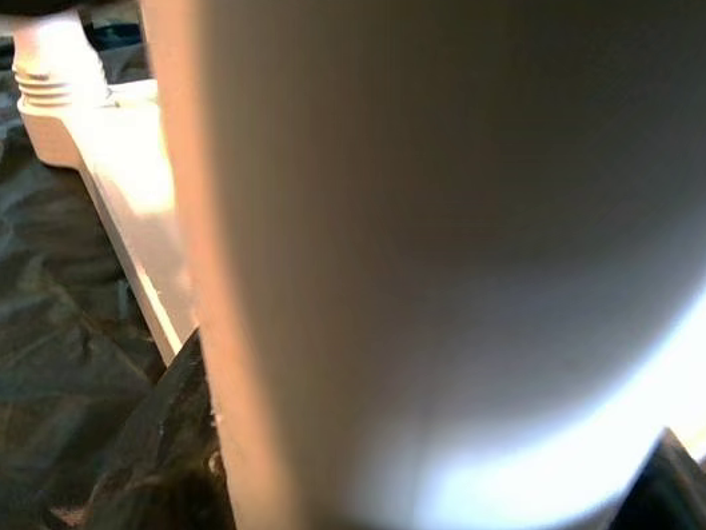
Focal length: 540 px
Could you estimate how far the spot at pixel (224, 56) is from the camera? In inches, please. No need to be exact. 2
I need to know if the spot at pixel (212, 506) is closer than 6 inches to the camera. True or false? true
From this vantage point, how far off is the spot at pixel (50, 146)? In inches, please. No need to be exact. 13
What's the camera depth reading for the spot at pixel (671, 453)? In inches, please. No need to be exact. 3
I'd like the distance from the camera to the spot at pixel (686, 111). In inches, please. No need to be exact. 2
I'm wondering how far the spot at pixel (671, 453) is from the spot at pixel (219, 510). In inches, please. No need to be exact. 2
Less than 1 inch from the camera: is that where the spot at pixel (639, 497) is? True or false? false
Measure the straight-line distance from the spot at pixel (639, 497) to the spot at pixel (686, 111). In inches, please. No need to be exact. 2
